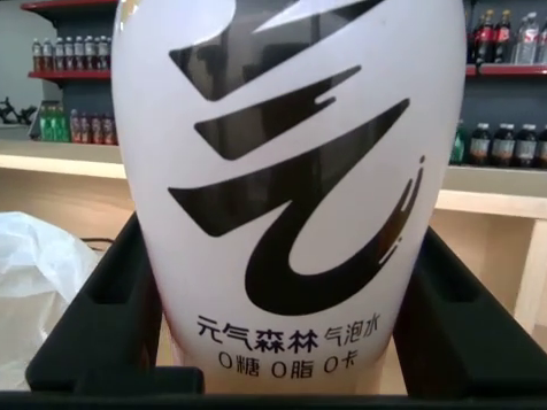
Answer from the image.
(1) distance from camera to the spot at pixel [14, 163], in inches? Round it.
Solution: 20
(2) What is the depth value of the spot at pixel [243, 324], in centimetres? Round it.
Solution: 8
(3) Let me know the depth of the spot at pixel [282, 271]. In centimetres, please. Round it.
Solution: 7
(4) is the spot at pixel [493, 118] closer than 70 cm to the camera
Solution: no
